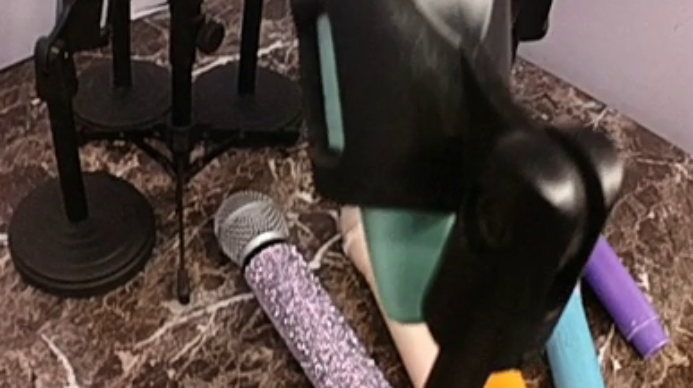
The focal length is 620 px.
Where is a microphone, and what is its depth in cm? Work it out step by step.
Pixel: (249, 227)
Edges: (289, 347), (341, 313)
Span in pixels = √((341 - 289)² + (347 - 313)²) = 62 px
Actual span ≈ 3.9 cm
Depth = focal length × actual span / span in pixels = 620 × 3.9 / 62 = 39.0 cm
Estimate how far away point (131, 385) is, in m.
0.336
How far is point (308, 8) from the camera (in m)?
0.106
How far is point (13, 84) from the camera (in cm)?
51.0
